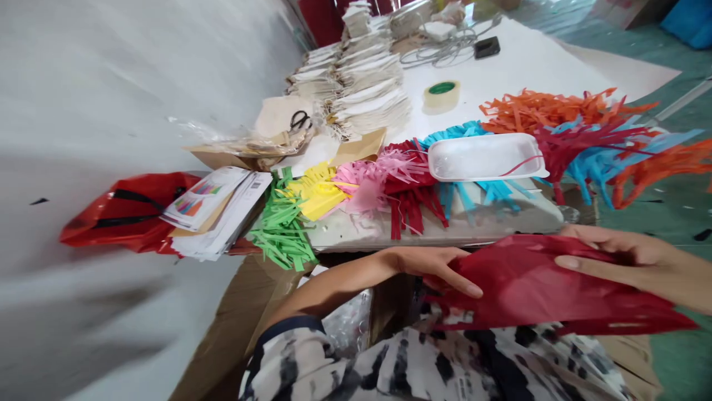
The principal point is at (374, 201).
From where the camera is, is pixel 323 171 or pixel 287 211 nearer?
pixel 287 211

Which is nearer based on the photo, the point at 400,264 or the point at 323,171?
the point at 400,264

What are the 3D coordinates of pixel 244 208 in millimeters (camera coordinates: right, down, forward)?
(-395, 27, 530)

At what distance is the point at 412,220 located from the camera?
0.391m

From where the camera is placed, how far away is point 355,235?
43.1cm

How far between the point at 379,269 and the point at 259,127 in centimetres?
94.5

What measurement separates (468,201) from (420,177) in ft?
0.413

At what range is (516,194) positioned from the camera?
0.353 m

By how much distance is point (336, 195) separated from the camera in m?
0.455

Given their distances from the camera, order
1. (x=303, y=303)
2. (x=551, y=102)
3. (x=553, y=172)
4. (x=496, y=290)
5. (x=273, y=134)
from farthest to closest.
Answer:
1. (x=273, y=134)
2. (x=551, y=102)
3. (x=553, y=172)
4. (x=303, y=303)
5. (x=496, y=290)

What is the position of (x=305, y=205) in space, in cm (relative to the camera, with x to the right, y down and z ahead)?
(-17.6, 1.5, 44.7)

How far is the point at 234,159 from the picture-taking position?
579mm

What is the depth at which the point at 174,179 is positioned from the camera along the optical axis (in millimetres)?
593

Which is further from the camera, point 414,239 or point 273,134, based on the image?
point 273,134

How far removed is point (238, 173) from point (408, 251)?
24.53 inches

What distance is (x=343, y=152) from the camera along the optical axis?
1.985 ft

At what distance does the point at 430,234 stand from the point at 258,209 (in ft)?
1.897

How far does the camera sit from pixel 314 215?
446 mm

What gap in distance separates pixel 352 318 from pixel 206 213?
75.0 centimetres

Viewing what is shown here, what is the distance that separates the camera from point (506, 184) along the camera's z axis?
37.1 cm

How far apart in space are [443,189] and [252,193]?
22.21 inches

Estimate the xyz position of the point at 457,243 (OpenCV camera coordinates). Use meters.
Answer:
(0.169, 0.112, 0.354)

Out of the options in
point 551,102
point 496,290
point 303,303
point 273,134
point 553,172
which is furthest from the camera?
point 273,134
